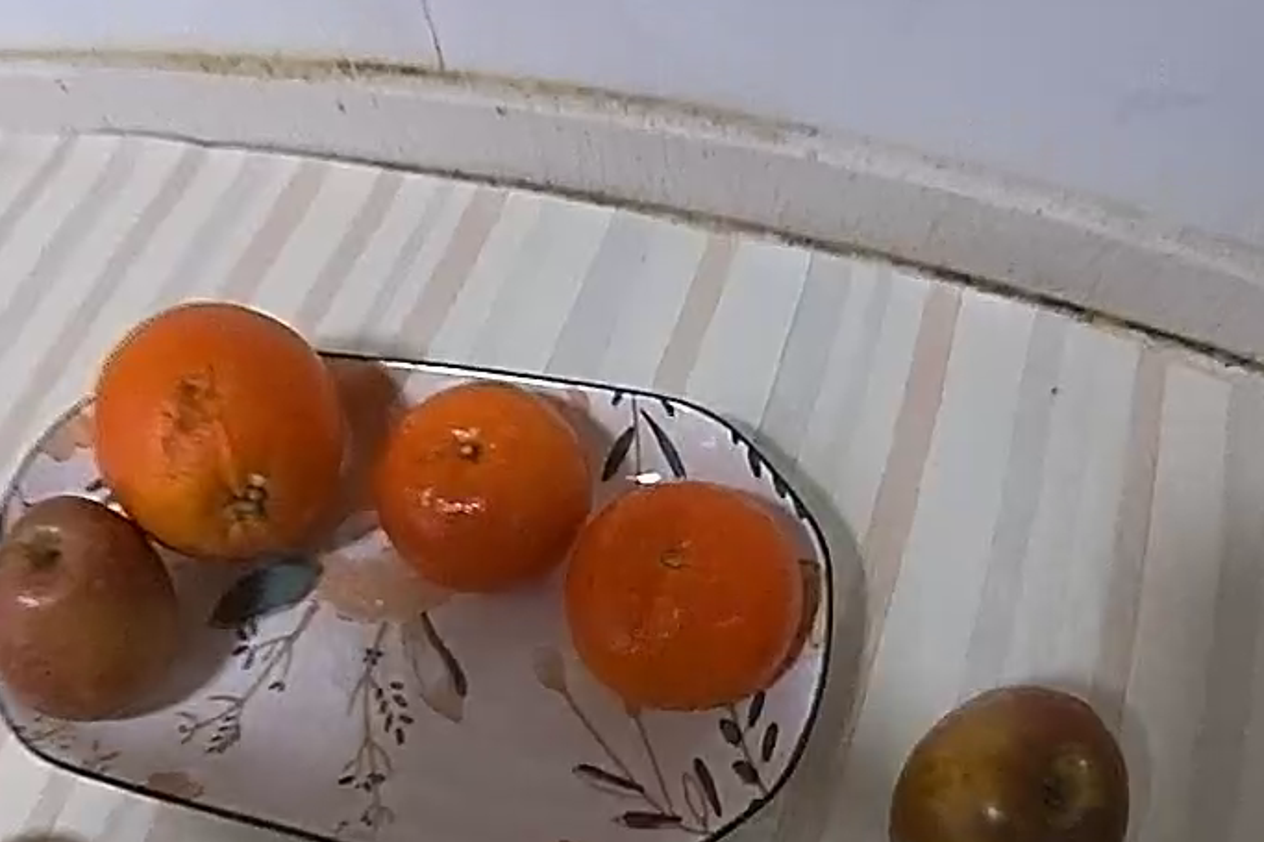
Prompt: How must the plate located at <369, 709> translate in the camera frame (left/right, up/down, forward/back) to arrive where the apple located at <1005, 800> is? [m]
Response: 0.162 to the right, 0.015 down, 0.086 back

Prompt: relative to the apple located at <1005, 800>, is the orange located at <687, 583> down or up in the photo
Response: up

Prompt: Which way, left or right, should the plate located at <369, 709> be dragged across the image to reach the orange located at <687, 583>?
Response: right

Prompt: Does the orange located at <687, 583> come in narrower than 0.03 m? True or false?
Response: false

